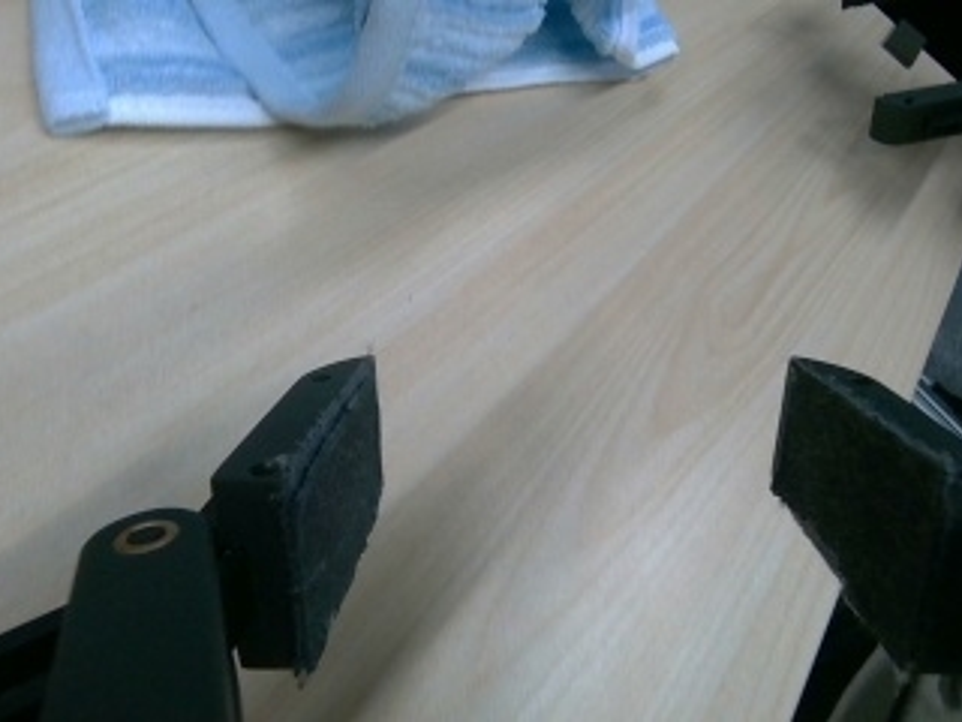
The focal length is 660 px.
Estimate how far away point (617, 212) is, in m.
0.221
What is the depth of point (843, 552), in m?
0.083
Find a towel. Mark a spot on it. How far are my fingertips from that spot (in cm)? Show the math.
Where the fingertips would meet: at (579, 404), depth ≈ 11.4 cm
Towel: at (148, 64), depth ≈ 16.2 cm
Forward = object depth − fingertip depth = 16.2 − 11.4 = 4.8 cm
Right of the fingertips ≈ -10.3 cm
Down from the fingertips ≈ -8.2 cm
Total distance = √(forward² + right² + down²) = √(4.8² + (-10.3)² + (-8.2)²) = 14.0 cm
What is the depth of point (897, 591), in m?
0.073
